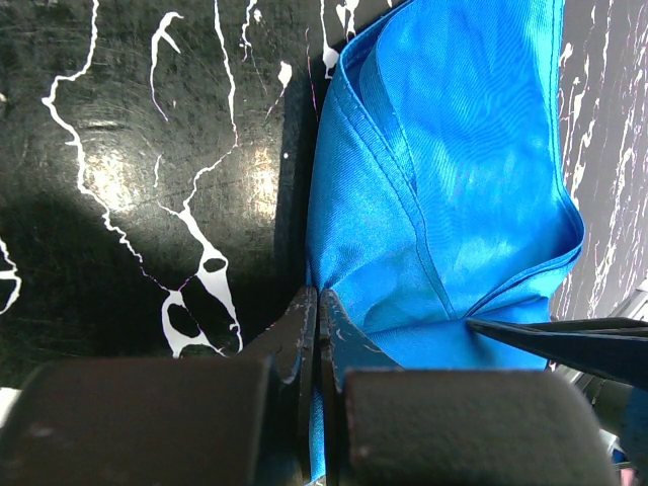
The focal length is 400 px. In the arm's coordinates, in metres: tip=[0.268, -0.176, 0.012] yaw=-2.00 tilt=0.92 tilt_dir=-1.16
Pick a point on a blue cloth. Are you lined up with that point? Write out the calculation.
Blue cloth: at (443, 218)
Going straight down, the gripper lands at: (313, 295)
Offset right in the image ≈ 0.080 m
Offset up in the image ≈ 0.023 m
Image right, in the arm's axes = (cos(yaw), sin(yaw)) = (cos(-2.00), sin(-2.00)) = (-0.416, -0.909)
Image up, in the arm's axes = (-sin(yaw), cos(yaw)) = (0.909, -0.416)
Move = offset right * image right + offset up * image up = 0.080 * (-0.416, -0.909) + 0.023 * (0.909, -0.416) = (-0.012, -0.082) m
New position = tip + move = (0.268, -0.176) + (-0.012, -0.082) = (0.256, -0.258) m
Distance to move = sqrt((-0.012)^2 + (-0.082)^2) = 0.083 m
Lined up (within 0.02 m)? 0.083 >= 0.02, so no
